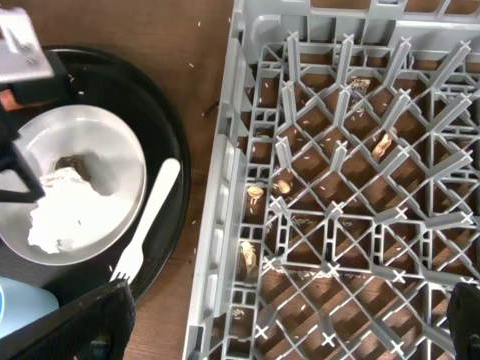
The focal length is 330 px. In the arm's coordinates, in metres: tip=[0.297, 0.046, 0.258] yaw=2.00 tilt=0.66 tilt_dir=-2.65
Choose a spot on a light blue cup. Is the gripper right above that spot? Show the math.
Light blue cup: pixel (10, 304)
Going straight down, the gripper lands at: (300, 269)
Error right in the picture ≈ -0.254 m
Error up in the picture ≈ -0.031 m
Picture right, in the arm's axes = (cos(yaw), sin(yaw)) = (cos(2.00), sin(2.00)) = (-0.416, 0.909)
Picture up, in the arm's axes = (-sin(yaw), cos(yaw)) = (-0.909, -0.416)
Move = error right × picture right + error up × picture up = -0.254 × (-0.416, 0.909) + (-0.031) × (-0.909, -0.416) = (0.134, -0.218) m
Goal = tip + move = (0.297, 0.046) + (0.134, -0.218) = (0.431, -0.172) m
Distance to move = √(0.134² + (-0.218)²) = 0.256 m
Lined up (within 0.02 m)? 0.256 ≥ 0.02, so no
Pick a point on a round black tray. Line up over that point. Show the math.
Round black tray: pixel (114, 88)
Going straight down, the gripper lands at: (300, 269)
Error right in the picture ≈ -0.235 m
Error up in the picture ≈ 0.219 m
Picture right, in the arm's axes = (cos(yaw), sin(yaw)) = (cos(2.00), sin(2.00)) = (-0.416, 0.909)
Picture up, in the arm's axes = (-sin(yaw), cos(yaw)) = (-0.909, -0.416)
Move = error right × picture right + error up × picture up = -0.235 × (-0.416, 0.909) + 0.219 × (-0.909, -0.416) = (-0.101, -0.305) m
Goal = tip + move = (0.297, 0.046) + (-0.101, -0.305) = (0.196, -0.259) m
Distance to move = √((-0.101)² + (-0.305)²) = 0.321 m
Lined up before the move (within 0.02 m)? 0.321 ≥ 0.02, so no
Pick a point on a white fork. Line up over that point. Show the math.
White fork: pixel (132, 258)
Going straight down, the gripper lands at: (300, 269)
Error right in the picture ≈ -0.184 m
Error up in the picture ≈ 0.008 m
Picture right, in the arm's axes = (cos(yaw), sin(yaw)) = (cos(2.00), sin(2.00)) = (-0.416, 0.909)
Picture up, in the arm's axes = (-sin(yaw), cos(yaw)) = (-0.909, -0.416)
Move = error right × picture right + error up × picture up = -0.184 × (-0.416, 0.909) + 0.008 × (-0.909, -0.416) = (0.069, -0.171) m
Goal = tip + move = (0.297, 0.046) + (0.069, -0.171) = (0.366, -0.125) m
Distance to move = √(0.069² + (-0.171)²) = 0.184 m
Lined up before the move (within 0.02 m)? 0.184 ≥ 0.02, so no
